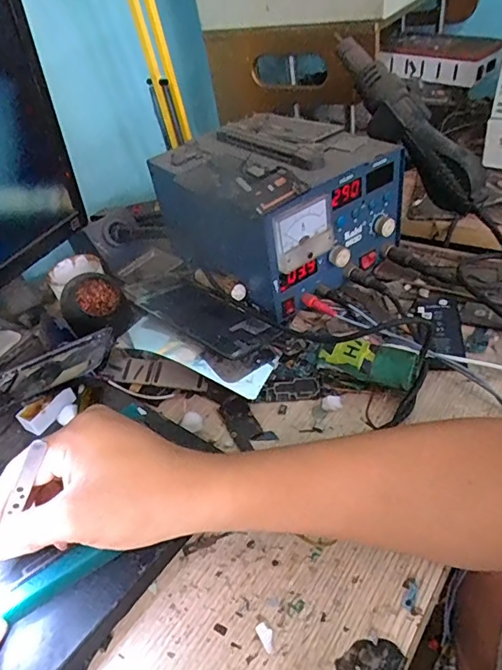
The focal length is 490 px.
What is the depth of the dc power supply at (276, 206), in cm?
55.1
